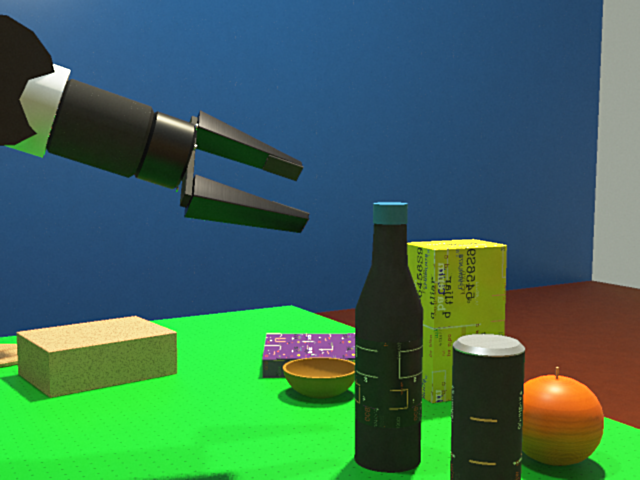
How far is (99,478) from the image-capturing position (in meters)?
0.65

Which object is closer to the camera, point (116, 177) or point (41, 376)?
point (41, 376)

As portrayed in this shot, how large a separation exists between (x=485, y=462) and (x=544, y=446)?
0.12 meters

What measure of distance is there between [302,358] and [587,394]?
14.89 inches

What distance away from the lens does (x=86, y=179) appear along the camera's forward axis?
12.811 ft

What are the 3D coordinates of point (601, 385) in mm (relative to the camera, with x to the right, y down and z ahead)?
(1178, 609, 3202)

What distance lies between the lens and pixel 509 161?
5366 millimetres

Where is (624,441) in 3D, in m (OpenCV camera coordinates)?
(0.292, 0.193, 0.735)

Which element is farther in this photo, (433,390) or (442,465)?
(433,390)

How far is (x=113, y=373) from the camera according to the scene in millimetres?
907

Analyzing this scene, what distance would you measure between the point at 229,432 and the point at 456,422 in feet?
0.89

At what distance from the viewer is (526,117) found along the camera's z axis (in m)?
5.41

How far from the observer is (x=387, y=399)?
65.4cm

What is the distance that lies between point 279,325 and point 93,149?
67.0 centimetres

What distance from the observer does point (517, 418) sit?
0.56 metres

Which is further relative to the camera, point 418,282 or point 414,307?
point 418,282

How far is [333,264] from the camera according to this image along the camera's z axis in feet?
15.45
